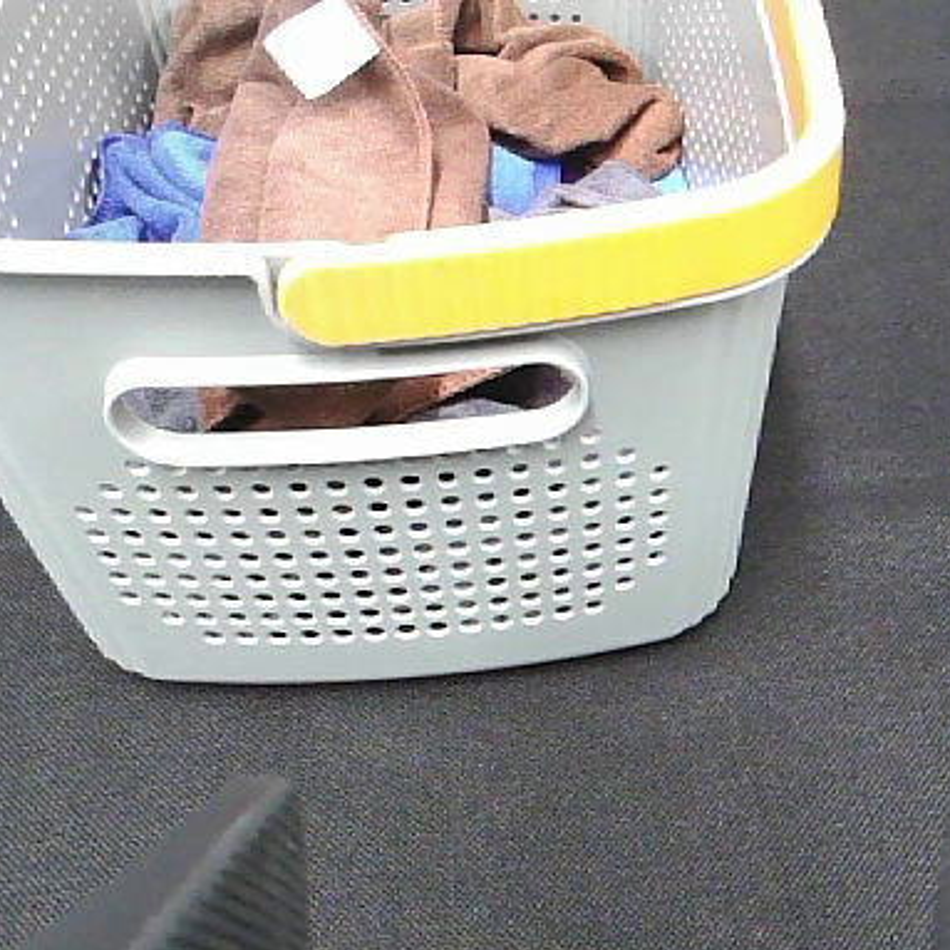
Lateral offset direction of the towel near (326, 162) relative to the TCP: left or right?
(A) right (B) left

B

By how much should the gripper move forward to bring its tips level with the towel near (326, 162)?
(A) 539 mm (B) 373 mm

B

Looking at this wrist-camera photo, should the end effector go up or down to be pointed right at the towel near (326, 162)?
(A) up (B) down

A

